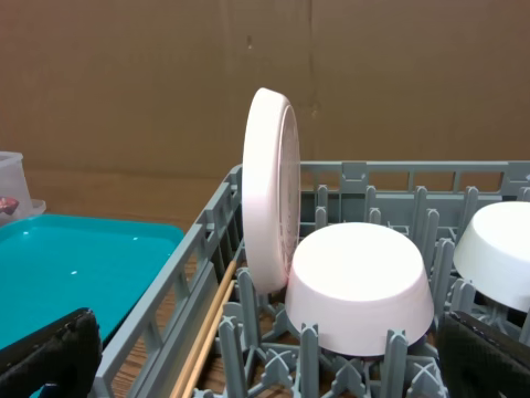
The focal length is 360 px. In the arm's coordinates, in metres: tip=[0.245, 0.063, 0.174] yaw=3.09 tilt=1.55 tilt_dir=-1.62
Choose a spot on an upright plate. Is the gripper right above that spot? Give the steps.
Upright plate: pixel (272, 189)
Spot straight below the gripper: below the picture
Offset right in the picture ≈ -0.001 m
Offset up in the picture ≈ 0.158 m
Picture right, in the arm's axes = (cos(yaw), sin(yaw)) = (cos(3.09), sin(3.09)) = (-0.999, 0.052)
Picture up, in the arm's axes = (-sin(yaw), cos(yaw)) = (-0.052, -0.999)
Move = offset right × picture right + offset up × picture up = -0.001 × (-0.999, 0.052) + 0.158 × (-0.052, -0.999) = (-0.007, -0.158) m
Goal = tip + move = (0.245, 0.063) + (-0.007, -0.158) = (0.238, -0.095) m
Length of the move = √((-0.007)² + (-0.158)²) = 0.158 m
Lined up (within 0.02 m)? 0.158 ≥ 0.02, so no
